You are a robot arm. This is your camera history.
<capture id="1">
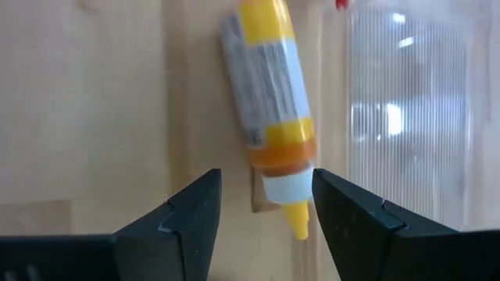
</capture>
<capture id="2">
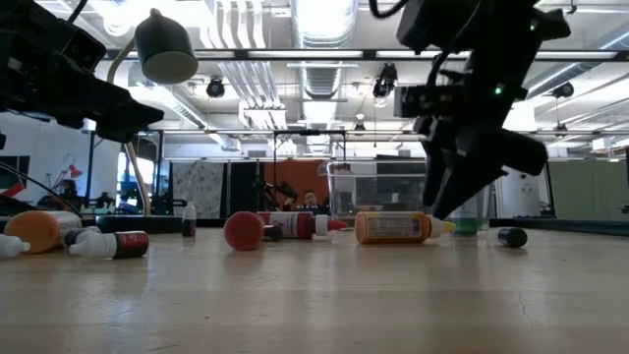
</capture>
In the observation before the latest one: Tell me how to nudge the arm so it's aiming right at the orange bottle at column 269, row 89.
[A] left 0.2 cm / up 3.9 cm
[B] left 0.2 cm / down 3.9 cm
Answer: A
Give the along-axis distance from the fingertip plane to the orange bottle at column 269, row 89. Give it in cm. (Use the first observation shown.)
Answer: 1.1 cm
